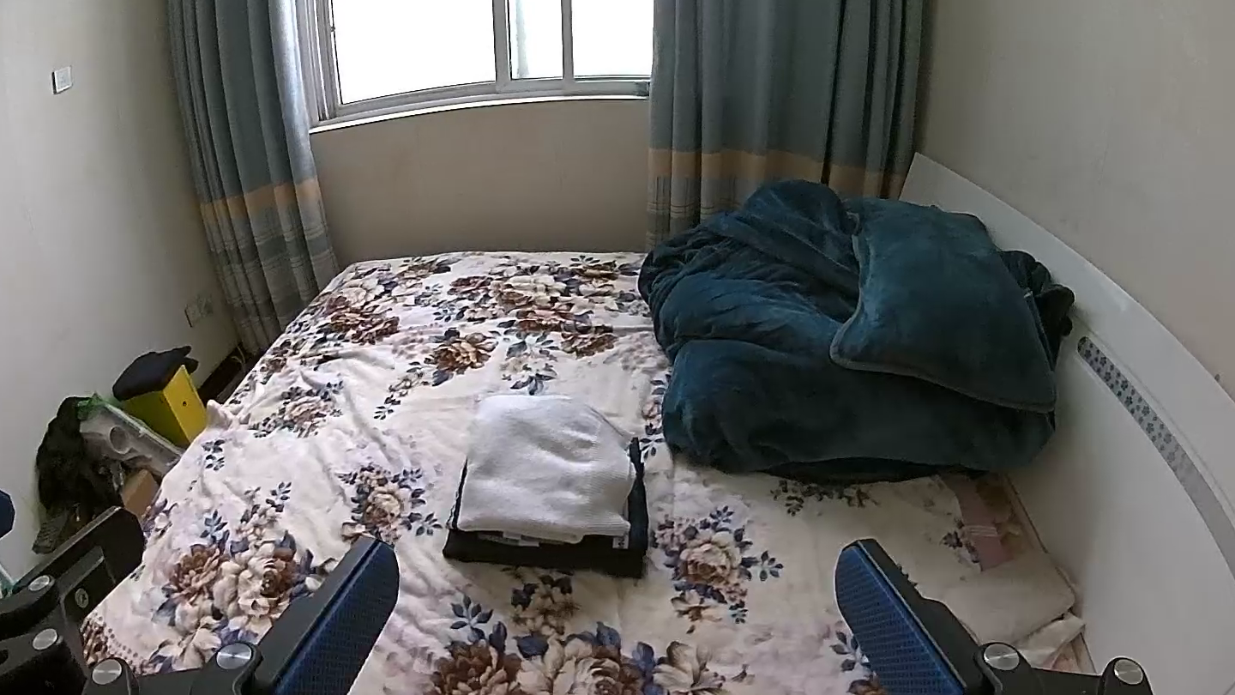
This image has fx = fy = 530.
Q1. Depth check: which is nearer the camera, the white garment at [550, 472] or the yellow box? Tell me briefly.
A1. The white garment, I think.

Q2. Grasp planning: width of the white garment at [550, 472]? Roughly is fine. Tell me briefly.
A2. 26 cm, roughly.

